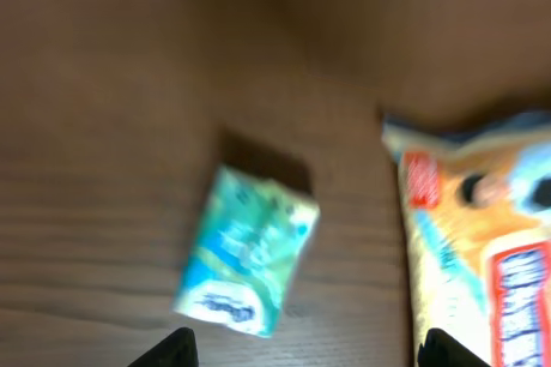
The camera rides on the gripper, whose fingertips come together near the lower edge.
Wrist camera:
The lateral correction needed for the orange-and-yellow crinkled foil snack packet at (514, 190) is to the right.
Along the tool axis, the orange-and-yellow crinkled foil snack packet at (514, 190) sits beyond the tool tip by 0.101m.
